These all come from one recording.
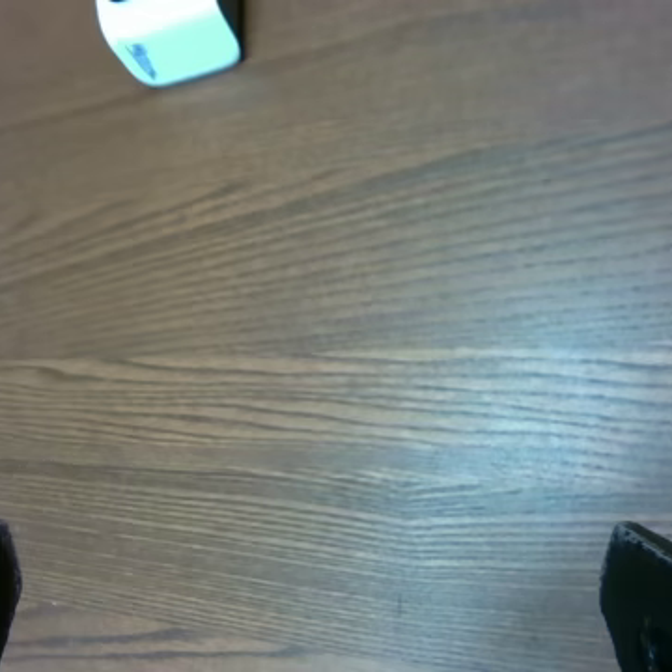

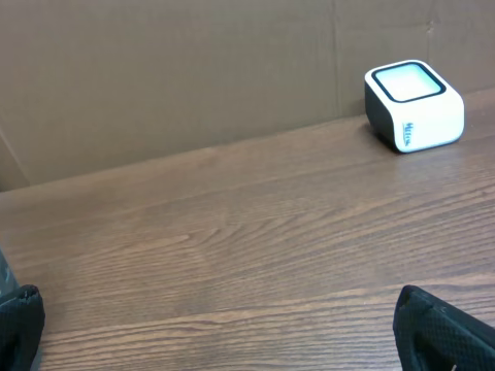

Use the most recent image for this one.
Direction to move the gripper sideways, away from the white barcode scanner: left.
